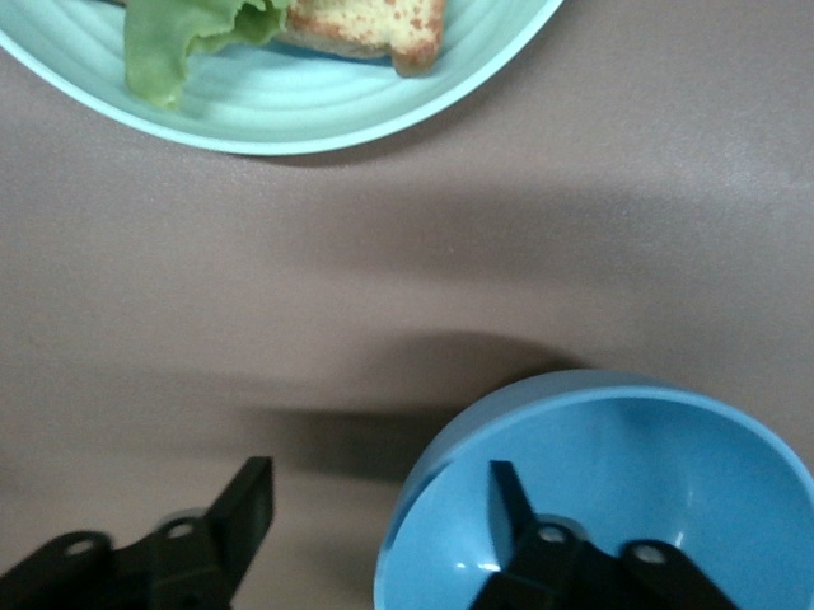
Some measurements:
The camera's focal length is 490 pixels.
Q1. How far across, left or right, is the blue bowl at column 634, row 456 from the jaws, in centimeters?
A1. Looks like 9.6 centimeters right.

